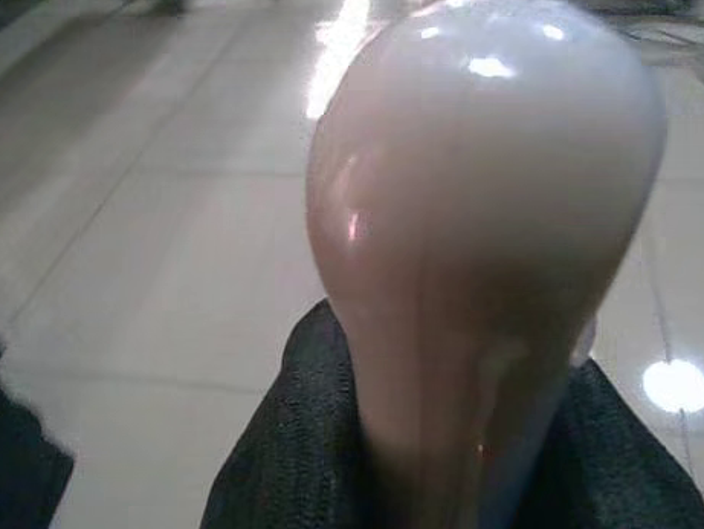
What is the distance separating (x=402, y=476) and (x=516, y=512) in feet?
0.063

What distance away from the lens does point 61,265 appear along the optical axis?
1.147 m

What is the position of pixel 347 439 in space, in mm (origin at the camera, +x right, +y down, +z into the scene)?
(0, 18, 64)

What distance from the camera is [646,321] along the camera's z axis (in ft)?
2.878

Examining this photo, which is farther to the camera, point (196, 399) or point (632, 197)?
point (196, 399)

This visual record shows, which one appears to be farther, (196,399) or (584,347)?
(196,399)

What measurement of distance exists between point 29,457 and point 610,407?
840 mm

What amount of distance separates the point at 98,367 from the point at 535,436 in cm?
98.7

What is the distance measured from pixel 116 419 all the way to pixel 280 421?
902 mm

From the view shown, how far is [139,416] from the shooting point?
879 mm

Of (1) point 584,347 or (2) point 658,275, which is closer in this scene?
(1) point 584,347

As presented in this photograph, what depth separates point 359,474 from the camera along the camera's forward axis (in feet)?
0.212

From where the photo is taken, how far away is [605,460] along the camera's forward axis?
6.5 cm

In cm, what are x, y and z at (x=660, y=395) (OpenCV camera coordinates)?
(40.7, 17.2, 79.4)

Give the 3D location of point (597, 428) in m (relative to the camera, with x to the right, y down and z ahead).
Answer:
(0.027, 0.018, 0.067)

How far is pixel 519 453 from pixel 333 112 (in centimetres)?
3.9

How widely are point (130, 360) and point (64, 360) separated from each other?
109 millimetres

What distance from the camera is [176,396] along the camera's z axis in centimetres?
89.5

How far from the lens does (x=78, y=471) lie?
834 millimetres

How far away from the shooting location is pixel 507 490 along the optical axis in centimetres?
6.4

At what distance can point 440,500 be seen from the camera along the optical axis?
6.2 centimetres
